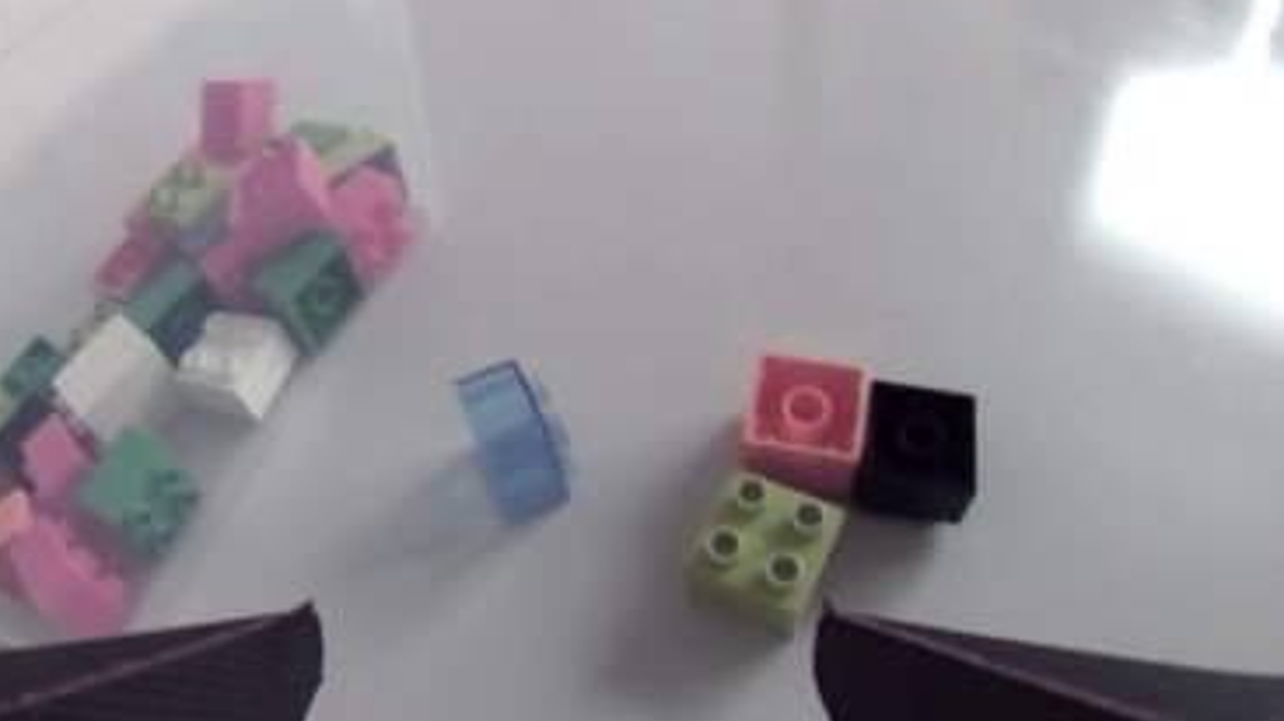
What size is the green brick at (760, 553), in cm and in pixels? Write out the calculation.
Actual size: about 3.5 cm
Edges: (735, 611), (790, 486)
Size in pixels = sqrt((790 - 735)^2 + (611 - 486)^2) = 137 px
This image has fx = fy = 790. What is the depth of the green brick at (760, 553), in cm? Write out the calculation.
Distance = focal length * actual size / size in pixels = 790 * 3.5 / 137 = 20.2 cm
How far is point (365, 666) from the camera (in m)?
0.21
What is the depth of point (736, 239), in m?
0.28
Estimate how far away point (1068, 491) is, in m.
0.20
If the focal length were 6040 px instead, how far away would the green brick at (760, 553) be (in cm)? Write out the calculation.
Distance = focal length * actual size / size in pixels = 6040 * 3.5 / 137 = 154.3 cm
